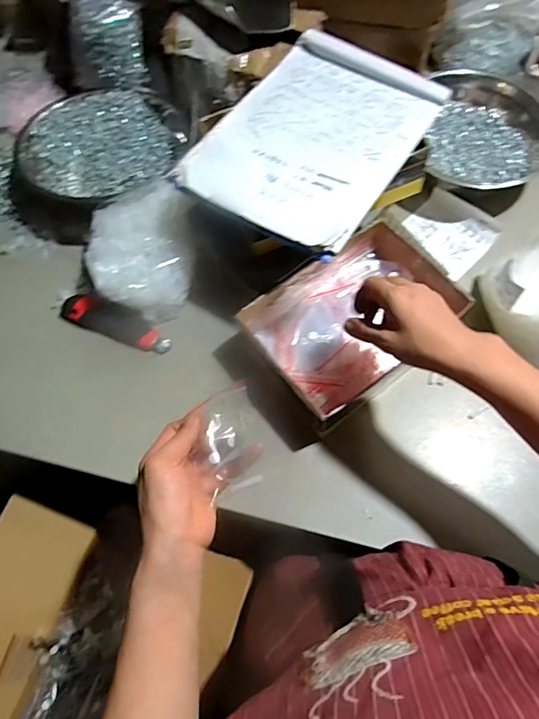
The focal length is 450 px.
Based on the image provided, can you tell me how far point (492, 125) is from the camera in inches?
29.21

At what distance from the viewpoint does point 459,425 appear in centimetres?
54.7

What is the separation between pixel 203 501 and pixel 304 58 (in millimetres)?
577

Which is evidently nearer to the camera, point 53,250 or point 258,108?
point 258,108

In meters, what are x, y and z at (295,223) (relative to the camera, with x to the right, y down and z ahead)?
(0.030, -0.149, 0.504)

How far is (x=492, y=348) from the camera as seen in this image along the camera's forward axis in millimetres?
381

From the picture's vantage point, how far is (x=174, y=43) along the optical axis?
652mm

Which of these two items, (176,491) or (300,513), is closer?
(176,491)

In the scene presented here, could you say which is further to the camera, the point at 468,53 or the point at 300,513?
the point at 468,53

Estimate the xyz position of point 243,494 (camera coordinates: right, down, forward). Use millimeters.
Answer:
(-29, 160, 532)

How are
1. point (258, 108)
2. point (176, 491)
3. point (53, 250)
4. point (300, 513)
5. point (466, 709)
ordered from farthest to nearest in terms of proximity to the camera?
point (53, 250), point (258, 108), point (300, 513), point (176, 491), point (466, 709)

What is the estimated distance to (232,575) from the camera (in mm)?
634

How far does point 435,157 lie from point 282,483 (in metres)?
0.557

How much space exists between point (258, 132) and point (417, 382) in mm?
364

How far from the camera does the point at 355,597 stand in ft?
1.229

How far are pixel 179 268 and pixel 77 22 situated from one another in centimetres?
44.9

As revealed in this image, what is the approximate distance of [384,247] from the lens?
62.1cm

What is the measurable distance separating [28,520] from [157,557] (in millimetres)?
395

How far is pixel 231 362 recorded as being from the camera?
1.877ft

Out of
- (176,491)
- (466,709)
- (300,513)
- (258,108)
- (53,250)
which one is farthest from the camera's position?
(53,250)

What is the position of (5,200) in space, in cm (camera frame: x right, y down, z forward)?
(-40.5, -24.5, 75.1)

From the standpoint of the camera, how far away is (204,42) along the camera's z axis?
2.115 ft

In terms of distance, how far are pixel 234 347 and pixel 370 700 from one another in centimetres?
39.1
